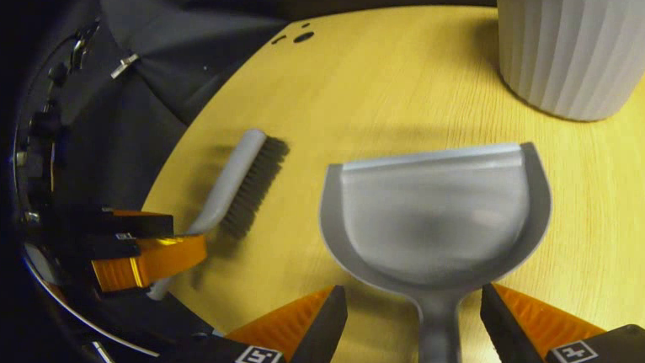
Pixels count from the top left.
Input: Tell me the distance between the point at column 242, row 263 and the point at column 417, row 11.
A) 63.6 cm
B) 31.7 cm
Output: A
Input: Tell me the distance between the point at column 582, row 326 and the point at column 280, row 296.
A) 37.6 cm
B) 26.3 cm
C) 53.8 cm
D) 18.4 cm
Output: B
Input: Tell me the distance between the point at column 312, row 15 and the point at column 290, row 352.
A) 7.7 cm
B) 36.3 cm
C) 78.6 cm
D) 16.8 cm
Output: C
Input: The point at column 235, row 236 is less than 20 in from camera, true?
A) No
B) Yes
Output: B
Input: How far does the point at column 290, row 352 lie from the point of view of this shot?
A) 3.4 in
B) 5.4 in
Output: A
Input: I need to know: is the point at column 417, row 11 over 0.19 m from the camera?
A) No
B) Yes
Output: B
